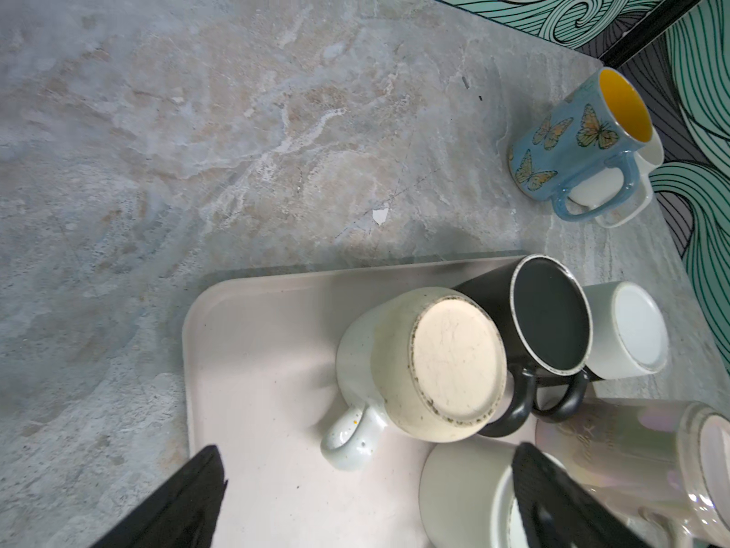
Moving sideways, through which edge could the blue butterfly mug located at 587,138 leave the frame after the shorter trip: left or right? Right
With columns numbered from the left edge, is the column shift that would bring the blue butterfly mug located at 587,138 to the centre positive or negative? Negative
Sliding the camera sideways to centre the small white mug located at 629,337, which way should it move, left or right? Right
Before grasping, the arm should get the small white mug located at 629,337 into the image centre. Should the camera yaw right or left? Right
